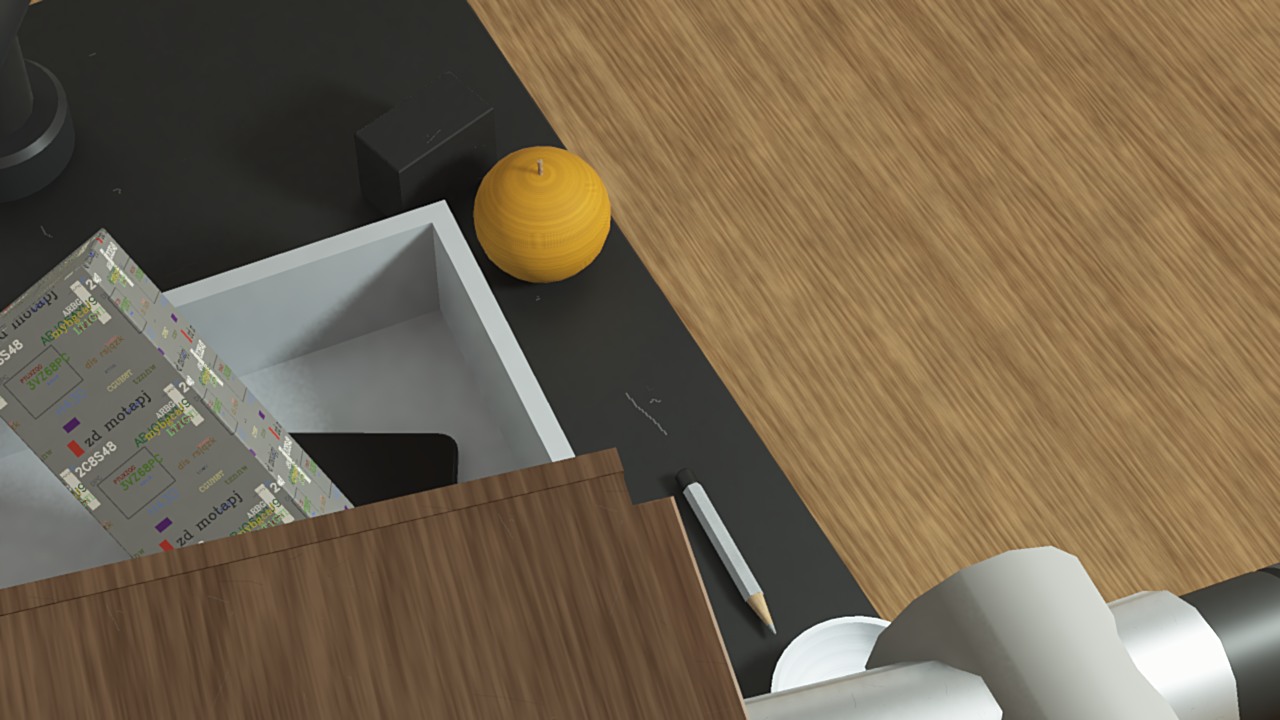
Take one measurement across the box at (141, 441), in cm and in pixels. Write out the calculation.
Real span ≈ 9.6 cm
Endpoints: (77, 499), (226, 366)
Apparent span = √((226 − 77)² + (499 − 366)²) = 200 px
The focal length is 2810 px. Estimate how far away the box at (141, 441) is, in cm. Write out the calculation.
Depth = focal length × real span / apparent span = 2810 × 9.6 / 200 = 134.9 cm
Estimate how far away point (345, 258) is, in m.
1.401
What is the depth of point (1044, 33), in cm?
284.1
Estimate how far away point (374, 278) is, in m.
1.423
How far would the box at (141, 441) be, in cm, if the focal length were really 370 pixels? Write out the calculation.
Depth = focal length × real span / apparent span = 370 × 9.6 / 200 = 17.8 cm
